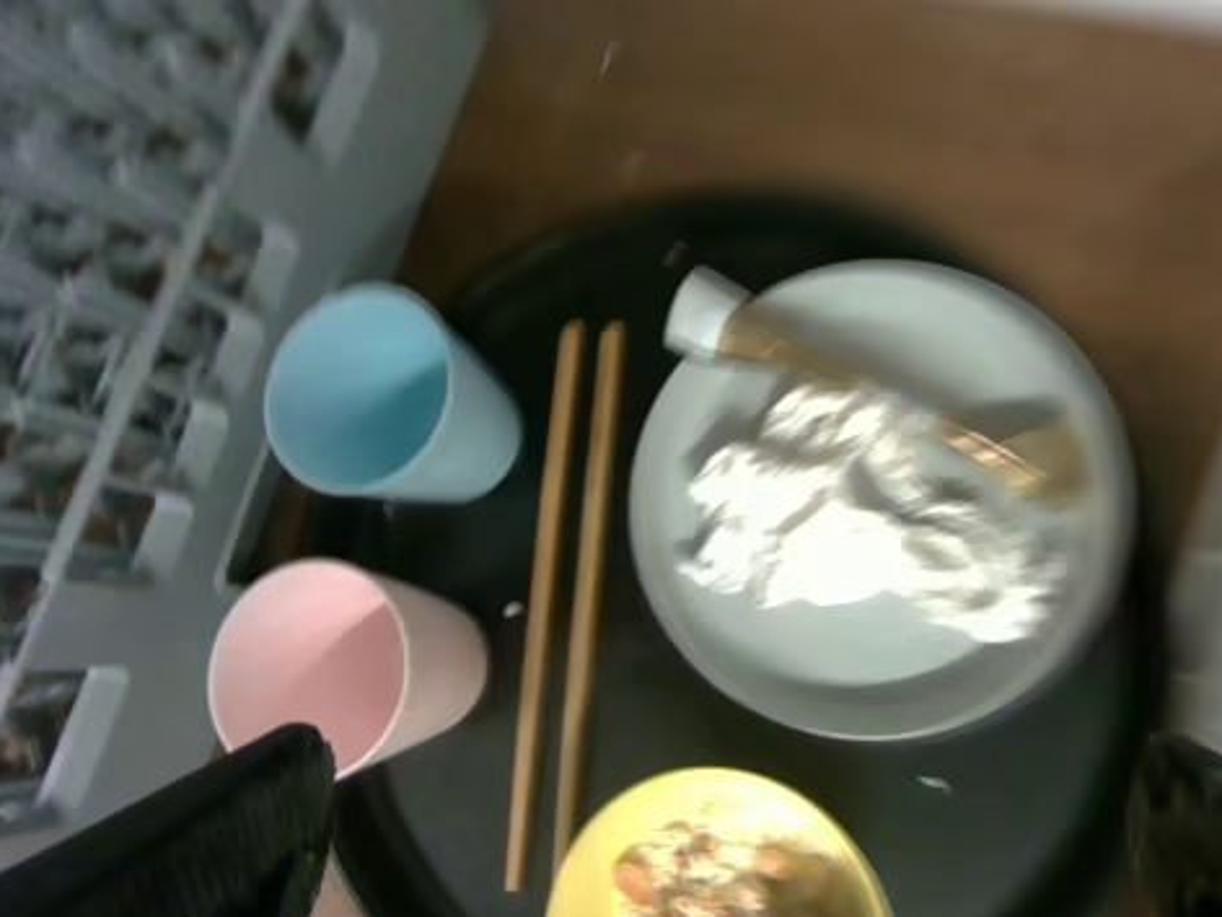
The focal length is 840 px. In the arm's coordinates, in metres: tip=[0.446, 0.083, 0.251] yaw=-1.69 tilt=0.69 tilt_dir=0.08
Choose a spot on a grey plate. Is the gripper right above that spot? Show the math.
Grey plate: pixel (853, 672)
Where the gripper would land: (833, 704)
Gap right in the picture ~ 0.009 m
Gap up in the picture ~ 0.012 m
Picture right, in the arm's axes = (cos(yaw), sin(yaw)) = (cos(-1.69), sin(-1.69)) = (-0.119, -0.993)
Picture up, in the arm's axes = (-sin(yaw), cos(yaw)) = (0.993, -0.119)
Move = gap right * picture right + gap up * picture up = 0.009 * (-0.119, -0.993) + 0.012 * (0.993, -0.119) = (0.011, -0.010) m
New position = tip + move = (0.446, 0.083) + (0.011, -0.010) = (0.457, 0.073) m
Distance to move = sqrt(0.011**2 + (-0.010)**2) = 0.015 m
Lined up (within 0.02 m)? 0.015 < 0.02, so yes
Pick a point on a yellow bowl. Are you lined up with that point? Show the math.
Yellow bowl: pixel (674, 793)
Where the gripper would land: (833, 704)
Gap right in the picture ~ -0.061 m
Gap up in the picture ~ -0.035 m
Picture right, in the arm's axes = (cos(yaw), sin(yaw)) = (cos(-1.69), sin(-1.69)) = (-0.119, -0.993)
Picture up, in the arm's axes = (-sin(yaw), cos(yaw)) = (0.993, -0.119)
Move = gap right * picture right + gap up * picture up = -0.061 * (-0.119, -0.993) + (-0.035) * (0.993, -0.119) = (-0.027, 0.065) m
New position = tip + move = (0.446, 0.083) + (-0.027, 0.065) = (0.419, 0.148) m
Distance to move = sqrt((-0.027)**2 + 0.065**2) = 0.070 m
Lined up (within 0.02 m)? 0.070 >= 0.02, so no
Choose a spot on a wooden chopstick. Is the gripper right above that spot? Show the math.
Wooden chopstick: pixel (555, 483)
Where the gripper would land: (833, 704)
Gap right in the picture ~ -0.121 m
Gap up in the picture ~ 0.093 m
Picture right, in the arm's axes = (cos(yaw), sin(yaw)) = (cos(-1.69), sin(-1.69)) = (-0.119, -0.993)
Picture up, in the arm's axes = (-sin(yaw), cos(yaw)) = (0.993, -0.119)
Move = gap right * picture right + gap up * picture up = -0.121 * (-0.119, -0.993) + 0.093 * (0.993, -0.119) = (0.107, 0.109) m
New position = tip + move = (0.446, 0.083) + (0.107, 0.109) = (0.553, 0.192) m
Distance to move = sqrt(0.107**2 + 0.109**2) = 0.153 m
Lined up (within 0.02 m)? 0.153 >= 0.02, so no
